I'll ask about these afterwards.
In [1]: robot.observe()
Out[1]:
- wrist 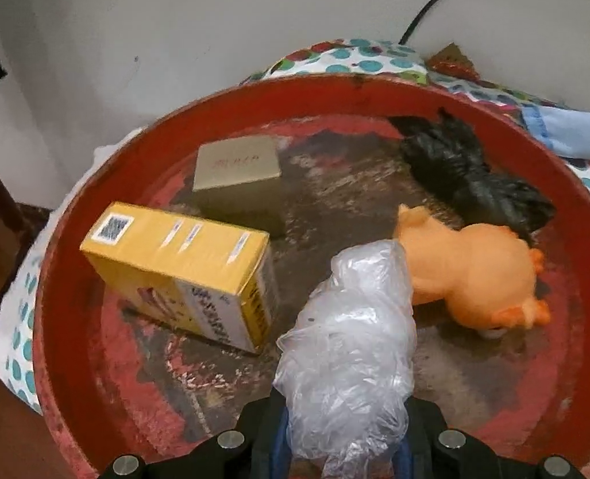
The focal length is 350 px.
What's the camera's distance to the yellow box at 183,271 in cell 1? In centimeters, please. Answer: Maybe 12.6 cm.
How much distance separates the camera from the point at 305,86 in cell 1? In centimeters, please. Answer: The point at 305,86 in cell 1 sits about 27.9 cm away.
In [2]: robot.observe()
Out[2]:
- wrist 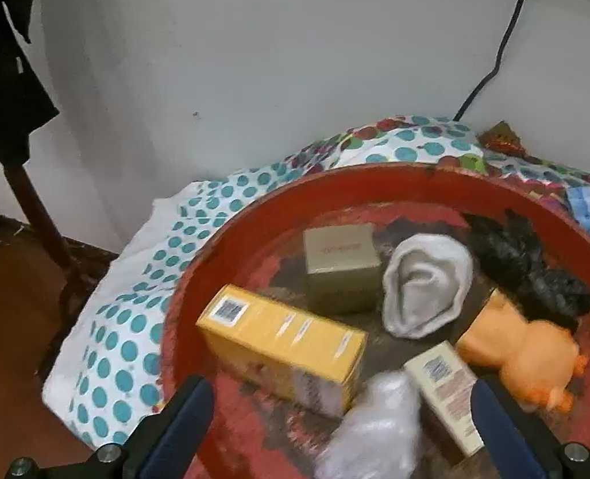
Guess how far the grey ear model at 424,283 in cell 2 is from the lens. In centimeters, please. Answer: That's 19.0 cm.
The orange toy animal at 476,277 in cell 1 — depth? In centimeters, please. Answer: Estimated at 13.0 cm.
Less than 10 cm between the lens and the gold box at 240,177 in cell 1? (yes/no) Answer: No.
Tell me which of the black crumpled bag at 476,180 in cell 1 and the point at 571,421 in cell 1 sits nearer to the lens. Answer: Going with the point at 571,421 in cell 1.
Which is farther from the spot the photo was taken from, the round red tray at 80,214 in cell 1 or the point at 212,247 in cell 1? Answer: It would be the round red tray at 80,214 in cell 1.
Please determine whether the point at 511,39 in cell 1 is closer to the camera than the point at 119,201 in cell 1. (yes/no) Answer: No.
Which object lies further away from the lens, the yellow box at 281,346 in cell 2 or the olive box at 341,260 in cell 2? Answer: That would be the olive box.
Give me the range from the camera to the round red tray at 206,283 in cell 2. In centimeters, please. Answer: Roughly 24.3 cm.
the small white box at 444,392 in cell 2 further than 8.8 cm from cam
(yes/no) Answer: Yes.
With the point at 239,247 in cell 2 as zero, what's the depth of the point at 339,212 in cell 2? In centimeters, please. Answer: By about 4.8 cm.
